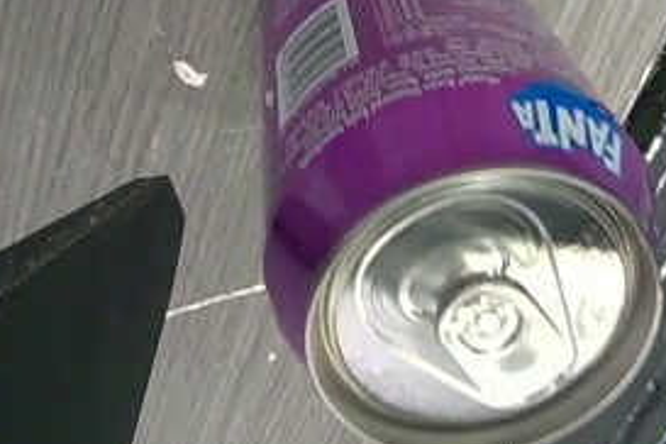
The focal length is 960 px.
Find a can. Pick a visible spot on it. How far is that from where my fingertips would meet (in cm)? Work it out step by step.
Where the fingertips would meet: pixel (446, 203), depth ≈ 14.9 cm
Can: pixel (464, 284), depth ≈ 13.7 cm
Forward = object depth − fingertip depth = 13.7 − 14.9 = -1.2 cm
Right of the fingertips ≈ 0.3 cm
Down from the fingertips ≈ 1.0 cm
Straight-line distance = √(forward² + right² + down²) = √((-1.2)² + 0.3² + 1.0²) = 1.6 cm
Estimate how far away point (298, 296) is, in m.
0.137
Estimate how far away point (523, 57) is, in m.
0.150
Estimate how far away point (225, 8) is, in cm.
23.1
